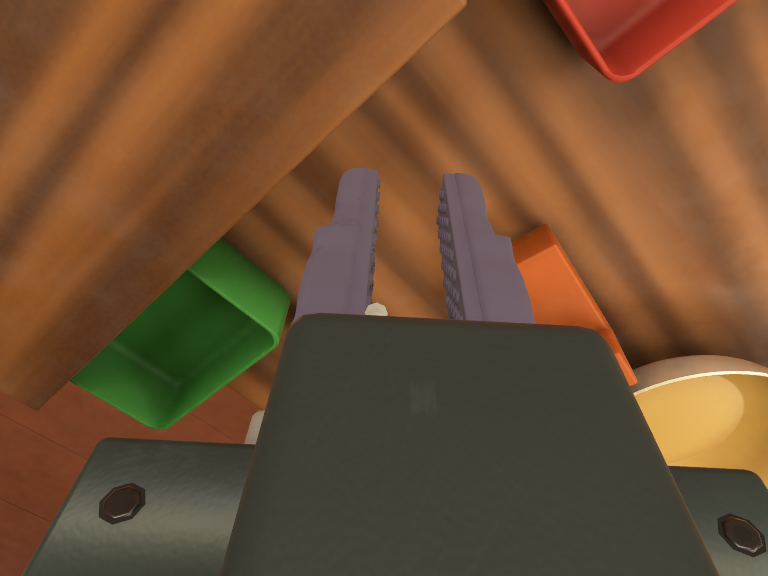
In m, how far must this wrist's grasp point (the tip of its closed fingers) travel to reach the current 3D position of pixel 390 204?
0.14

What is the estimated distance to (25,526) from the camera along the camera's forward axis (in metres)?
2.22

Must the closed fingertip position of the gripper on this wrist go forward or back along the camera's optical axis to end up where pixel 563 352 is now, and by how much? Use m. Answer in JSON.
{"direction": "back", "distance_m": 0.118}

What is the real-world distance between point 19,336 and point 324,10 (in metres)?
0.24

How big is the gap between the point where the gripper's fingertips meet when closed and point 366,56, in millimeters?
75

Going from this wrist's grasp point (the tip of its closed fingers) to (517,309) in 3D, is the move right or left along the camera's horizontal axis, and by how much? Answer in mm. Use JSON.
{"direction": "right", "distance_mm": 19}

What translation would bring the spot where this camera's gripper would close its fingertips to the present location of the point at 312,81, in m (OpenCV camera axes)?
(-0.036, -0.054, 0.046)

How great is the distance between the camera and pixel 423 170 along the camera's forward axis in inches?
11.56

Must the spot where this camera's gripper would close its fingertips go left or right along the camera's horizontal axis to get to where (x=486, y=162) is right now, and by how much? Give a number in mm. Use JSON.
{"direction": "right", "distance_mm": 48}

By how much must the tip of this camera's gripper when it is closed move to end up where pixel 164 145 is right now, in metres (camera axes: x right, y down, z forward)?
(-0.103, -0.033, 0.064)

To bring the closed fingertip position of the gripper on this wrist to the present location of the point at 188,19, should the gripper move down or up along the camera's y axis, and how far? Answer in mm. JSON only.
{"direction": "up", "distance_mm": 73}

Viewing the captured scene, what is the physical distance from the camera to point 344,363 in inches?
1.79

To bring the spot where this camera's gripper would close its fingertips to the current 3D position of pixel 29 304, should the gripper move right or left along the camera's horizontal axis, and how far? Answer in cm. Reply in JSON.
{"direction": "left", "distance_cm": 19.7}

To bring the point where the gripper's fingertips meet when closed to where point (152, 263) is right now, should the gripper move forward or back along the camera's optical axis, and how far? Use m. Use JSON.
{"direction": "forward", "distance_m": 0.100}

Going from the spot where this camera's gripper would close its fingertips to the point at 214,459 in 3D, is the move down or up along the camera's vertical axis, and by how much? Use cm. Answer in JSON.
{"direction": "down", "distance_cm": 4.9}

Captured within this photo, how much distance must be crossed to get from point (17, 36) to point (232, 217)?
0.345ft

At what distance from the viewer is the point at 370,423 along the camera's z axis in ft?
0.13

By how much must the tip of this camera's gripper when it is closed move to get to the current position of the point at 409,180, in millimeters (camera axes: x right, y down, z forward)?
(6, -31, 131)

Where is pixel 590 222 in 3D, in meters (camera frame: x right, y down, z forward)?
(0.120, -0.038, 0.310)

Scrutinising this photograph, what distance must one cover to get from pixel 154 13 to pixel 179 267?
116 mm
